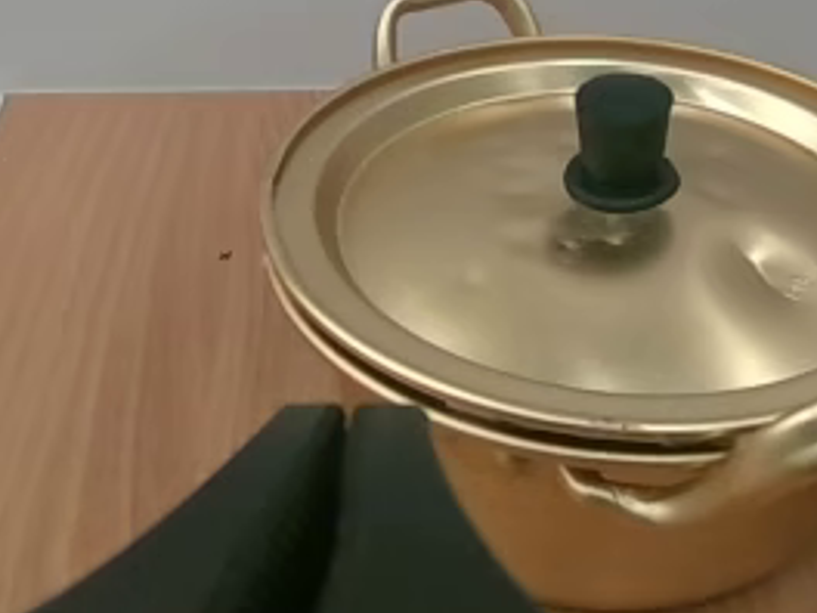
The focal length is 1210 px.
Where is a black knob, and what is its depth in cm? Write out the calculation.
Position in the image: (620, 174)
Opposite edges: (622, 75), (622, 212)
Size in pixels = 212 - 75 = 137 px
Real size ≈ 3.2 cm
Depth = focal length * real size / size in pixels = 1210 * 3.2 / 137 = 28.3 cm
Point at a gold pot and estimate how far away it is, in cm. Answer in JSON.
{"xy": [648, 332], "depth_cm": 25.1}
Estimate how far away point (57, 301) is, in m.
0.37
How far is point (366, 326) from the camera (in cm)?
25.1
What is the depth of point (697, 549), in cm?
25.5
